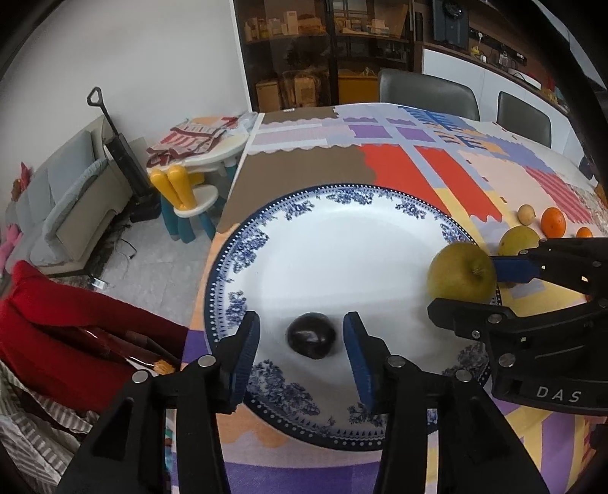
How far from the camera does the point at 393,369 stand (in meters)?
0.070

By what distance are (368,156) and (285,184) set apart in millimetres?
126

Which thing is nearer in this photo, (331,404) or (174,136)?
(331,404)

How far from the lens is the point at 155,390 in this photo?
61mm

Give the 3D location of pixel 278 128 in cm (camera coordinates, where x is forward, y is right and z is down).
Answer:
(38.6, -4.3, -24.3)

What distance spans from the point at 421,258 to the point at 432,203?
0.088 m

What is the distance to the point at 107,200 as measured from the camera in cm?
122.9

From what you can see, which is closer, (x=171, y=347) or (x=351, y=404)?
(x=351, y=404)

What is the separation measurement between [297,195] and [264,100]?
43.32 inches

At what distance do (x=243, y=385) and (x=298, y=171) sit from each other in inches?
9.74

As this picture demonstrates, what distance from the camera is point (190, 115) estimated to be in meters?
1.194

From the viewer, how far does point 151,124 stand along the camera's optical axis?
1177 mm

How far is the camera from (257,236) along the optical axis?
0.187 meters

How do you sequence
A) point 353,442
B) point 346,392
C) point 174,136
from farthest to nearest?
1. point 174,136
2. point 346,392
3. point 353,442

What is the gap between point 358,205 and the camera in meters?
0.207

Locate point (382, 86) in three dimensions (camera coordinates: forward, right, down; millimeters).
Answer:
(469, 215, -457)

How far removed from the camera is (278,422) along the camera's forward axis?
0.095 metres

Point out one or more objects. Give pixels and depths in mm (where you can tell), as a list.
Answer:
- blue-and-white plate (342,243): 184 mm
- red garment (68,323)
- dark plum (312,335): 116 mm
- small tan fruit (526,214)
- green-yellow apple (462,272): 108 mm
